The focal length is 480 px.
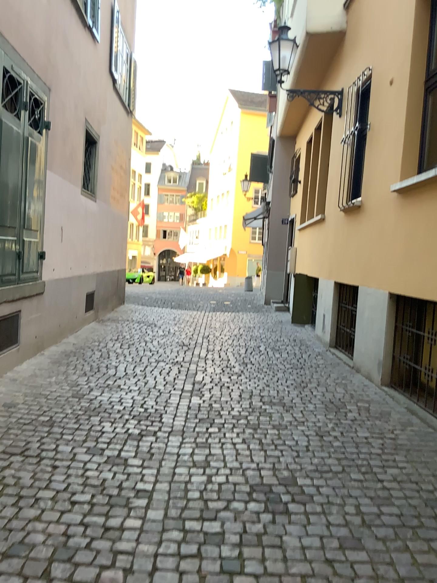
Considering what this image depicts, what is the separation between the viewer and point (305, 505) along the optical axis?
8.28 feet

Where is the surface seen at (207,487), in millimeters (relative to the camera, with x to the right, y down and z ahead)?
(-59, 1129, 2695)

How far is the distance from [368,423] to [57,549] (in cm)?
257

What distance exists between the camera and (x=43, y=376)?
4570 millimetres

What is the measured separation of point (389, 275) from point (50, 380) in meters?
3.45

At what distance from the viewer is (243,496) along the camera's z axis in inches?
102

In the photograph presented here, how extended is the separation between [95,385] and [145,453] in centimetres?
150

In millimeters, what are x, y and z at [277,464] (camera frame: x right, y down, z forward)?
(376, 1122, 3018)

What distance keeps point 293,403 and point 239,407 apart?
20.1 inches

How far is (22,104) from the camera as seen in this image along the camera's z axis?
4734 mm

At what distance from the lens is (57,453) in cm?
302

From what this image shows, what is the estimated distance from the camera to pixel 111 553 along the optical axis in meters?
2.07

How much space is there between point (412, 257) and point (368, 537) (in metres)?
2.96

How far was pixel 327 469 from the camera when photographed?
2.97 meters

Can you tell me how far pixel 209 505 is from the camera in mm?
2498

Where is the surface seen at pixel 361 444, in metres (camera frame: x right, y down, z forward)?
(1.01, 1.12, 3.39)

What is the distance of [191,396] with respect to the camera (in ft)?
14.3
